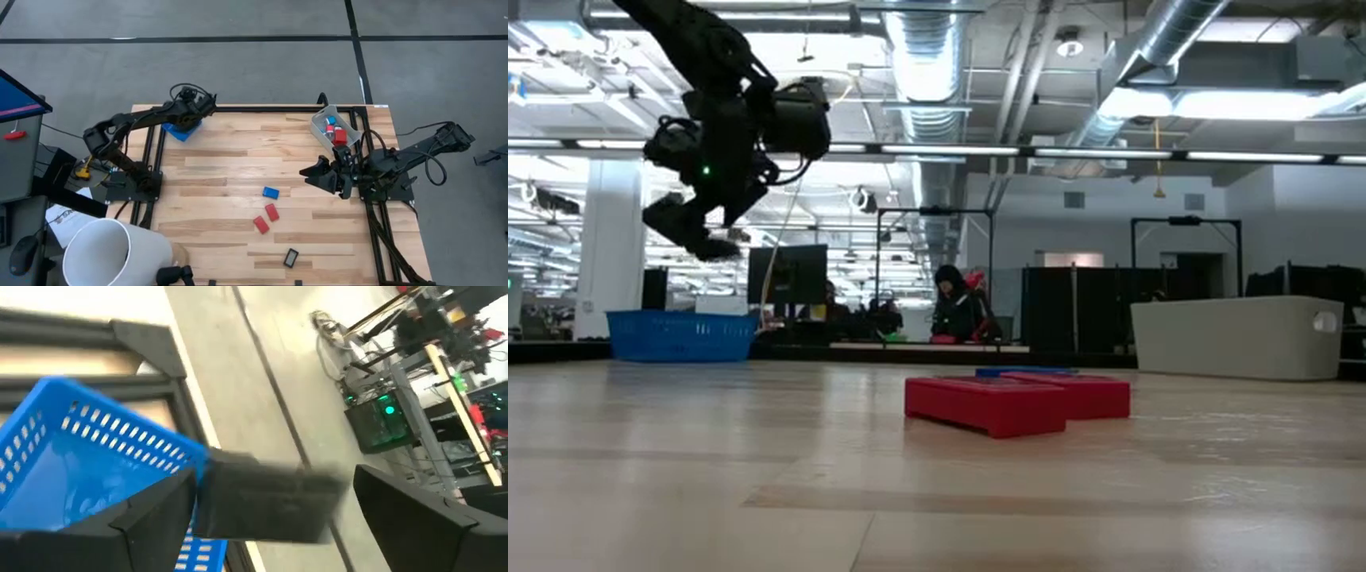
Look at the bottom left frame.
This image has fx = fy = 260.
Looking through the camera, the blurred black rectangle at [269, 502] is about 4 in away.
